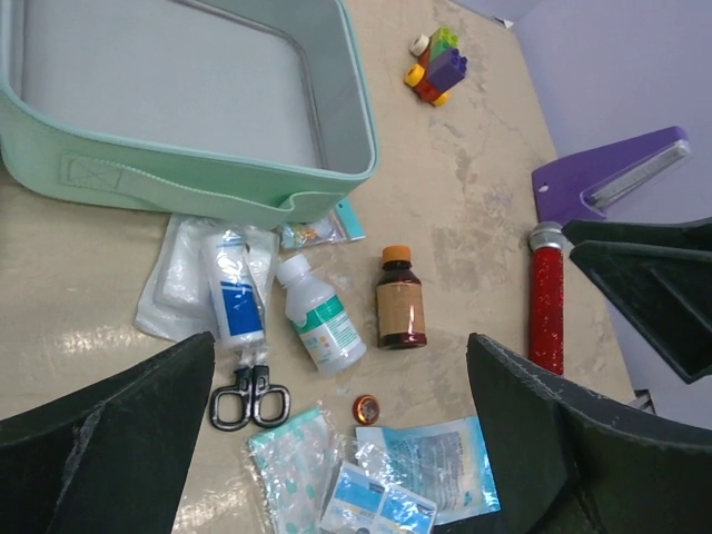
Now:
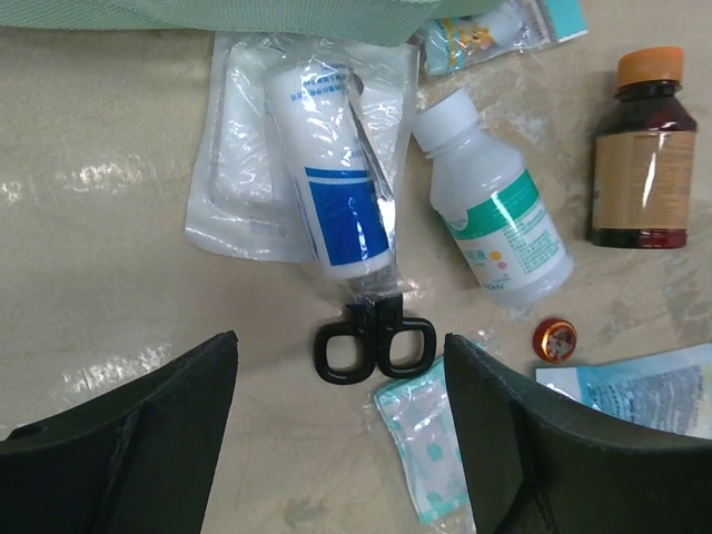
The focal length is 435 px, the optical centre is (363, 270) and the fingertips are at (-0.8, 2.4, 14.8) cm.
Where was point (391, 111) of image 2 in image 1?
[263, 263]
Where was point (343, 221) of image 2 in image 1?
[239, 310]
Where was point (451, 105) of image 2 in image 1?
[295, 259]
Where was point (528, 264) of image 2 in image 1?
[341, 343]
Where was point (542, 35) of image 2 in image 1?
[342, 235]
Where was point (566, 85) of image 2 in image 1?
[358, 261]
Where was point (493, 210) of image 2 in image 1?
[320, 312]
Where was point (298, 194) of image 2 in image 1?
[213, 296]
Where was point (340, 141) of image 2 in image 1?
[239, 270]
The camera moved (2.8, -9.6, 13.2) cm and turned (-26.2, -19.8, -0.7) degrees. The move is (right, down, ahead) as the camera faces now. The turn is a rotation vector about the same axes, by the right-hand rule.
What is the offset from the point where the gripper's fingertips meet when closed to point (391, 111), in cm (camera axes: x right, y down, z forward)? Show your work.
In image 1: (263, 263)
Lens distortion: small
With the camera's turn undone = (263, 263) rotated by (26.2, 19.8, 0.7) degrees = (417, 47)
Parallax in y = 47 - 111 = -64 px
Pixels from centre = 47 - 270 = -223 px
Depth = (focal length * move down - pixels from centre * move ahead) / parallax = (435 * (-9.6) - (-223) * 13.2) / (-64) = (-4176 - (-2943.6)) / (-64) = -1232.4 / (-64) = 19.3 cm
Right of the camera = (x - centre x) * depth / focal length = (391 - 363) * 19.3 / 435 = 1.2 cm
Down from the camera = (y - centre y) * depth / focal length = (111 - 270) * 19.3 / 435 = -7.1 cm
From the fingertips = (right, down, depth) - fingertips = (1.2, -7.1, 19.3) - (-0.8, 2.4, 14.8) = (2.0, -9.5, 4.5) cm
Between the fingers? no
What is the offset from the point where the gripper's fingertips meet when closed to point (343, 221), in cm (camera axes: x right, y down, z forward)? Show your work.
In image 1: (239, 310)
Lens distortion: small
With the camera's turn undone = (239, 310) rotated by (26.2, 19.8, 0.7) degrees = (393, 103)
Parallax in y = 103 - 221 = -118 px
Pixels from centre = 103 - 270 = -167 px
Depth = (focal length * move down - pixels from centre * move ahead) / parallax = (435 * (-9.6) - (-167) * 13.2) / (-118) = (-4176 - (-2204.4)) / (-118) = -1971.6 / (-118) = 16.7 cm
Right of the camera = (x - centre x) * depth / focal length = (343 - 363) * 16.7 / 435 = -0.8 cm
Down from the camera = (y - centre y) * depth / focal length = (221 - 270) * 16.7 / 435 = -1.9 cm
From the fingertips = (right, down, depth) - fingertips = (-0.8, -1.9, 16.7) - (-0.8, 2.4, 14.8) = (0.0, -4.3, 1.9) cm
Between the fingers? no
